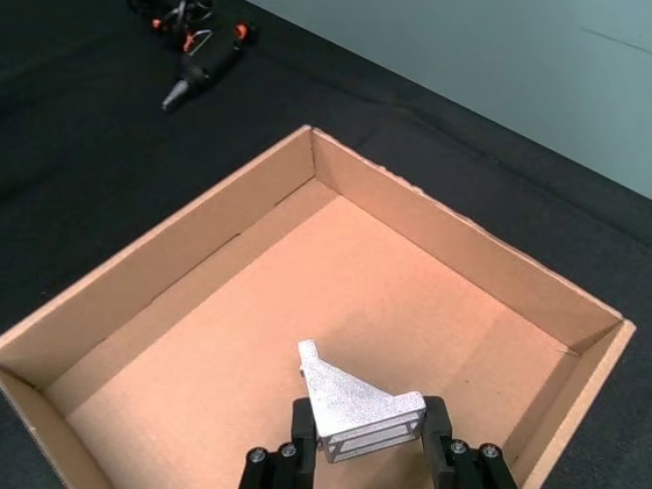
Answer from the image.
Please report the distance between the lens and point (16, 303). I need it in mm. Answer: 254 millimeters.
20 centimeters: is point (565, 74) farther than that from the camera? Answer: Yes.
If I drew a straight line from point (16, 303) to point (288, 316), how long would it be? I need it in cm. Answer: 15.2 centimeters.
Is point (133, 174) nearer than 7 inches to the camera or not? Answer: No.
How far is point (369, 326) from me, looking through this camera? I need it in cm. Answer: 23.7 centimeters.
